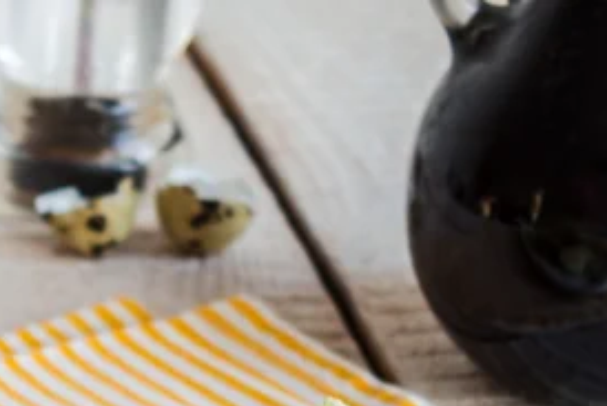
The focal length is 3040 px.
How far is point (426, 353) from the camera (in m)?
0.83
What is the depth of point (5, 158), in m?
0.91
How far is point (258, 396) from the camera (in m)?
0.79
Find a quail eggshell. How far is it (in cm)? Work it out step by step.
Location: (89, 216)
Edges: (38, 214), (134, 216)
Span in the image = √((134 − 38)² + (216 − 214)²) = 96 px
True span ≈ 2.7 cm
Distance from the camera = focal length × true span / span in the image = 3040 × 2.7 / 96 = 85.5 cm
